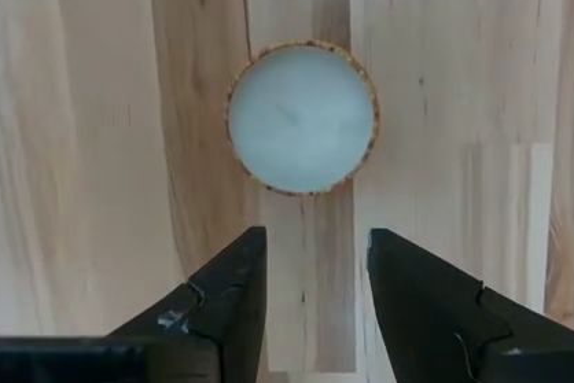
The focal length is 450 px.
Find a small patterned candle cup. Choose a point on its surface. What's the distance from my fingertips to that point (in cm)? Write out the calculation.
Where the fingertips would meet: pixel (320, 256), depth ≈ 11.0 cm
Small patterned candle cup: pixel (304, 120), depth ≈ 17.1 cm
Forward = object depth - fingertip depth = 17.1 - 11.0 = 6.1 cm
Right of the fingertips ≈ 0.0 cm
Down from the fingertips ≈ -4.2 cm
Total distance = √(forward² + right² + down²) = √(6.1² + 0.0² + (-4.2)²) = 7.4 cm
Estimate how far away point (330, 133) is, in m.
0.172
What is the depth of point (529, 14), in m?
0.189
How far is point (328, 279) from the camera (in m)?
0.219
